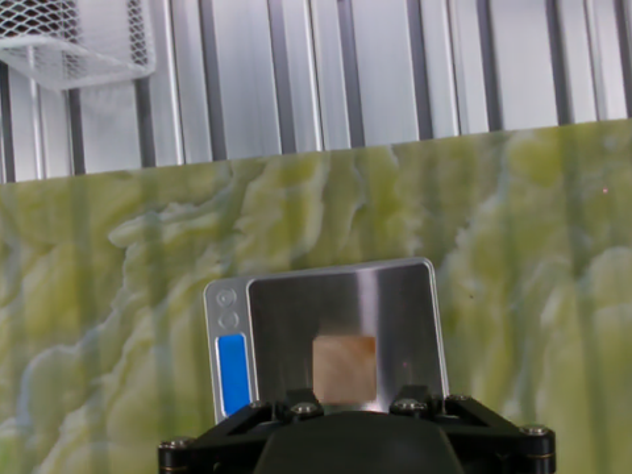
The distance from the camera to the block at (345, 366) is 29.2 cm.
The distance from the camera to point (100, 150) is 35.2 cm.
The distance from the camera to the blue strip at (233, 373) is 32.7 cm.
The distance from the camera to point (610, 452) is 32.3 cm.
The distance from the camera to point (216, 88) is 35.0 cm.
